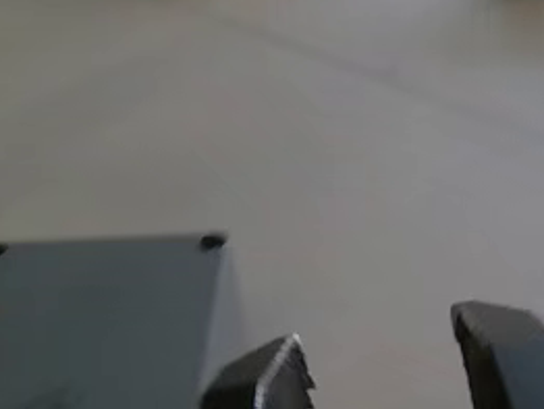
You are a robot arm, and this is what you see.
Depth check: which is nearer the camera, point [534, 345] or point [129, 393]?
point [534, 345]
Depth check: which is nearer the camera, point [229, 405] or point [127, 297]?
point [229, 405]
how far point [534, 345] from point [119, 300]
[mm]
119
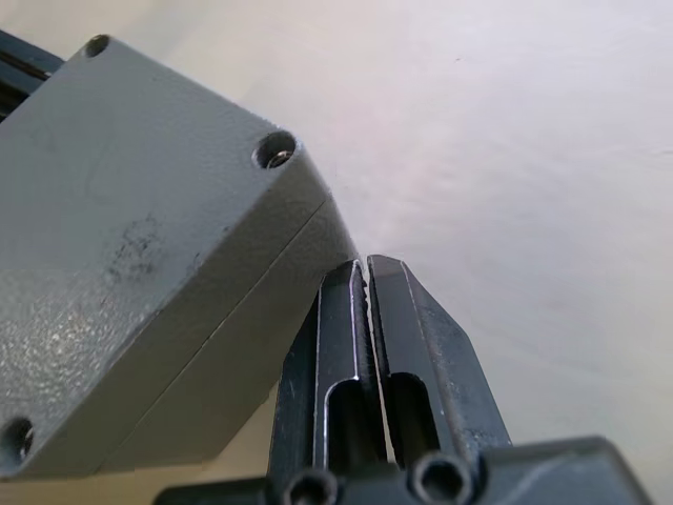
Depth check: which is nearer the camera, point [67, 402] or point [506, 149]?
point [67, 402]
how far point [506, 149] from point [240, 192]
[mm]
103
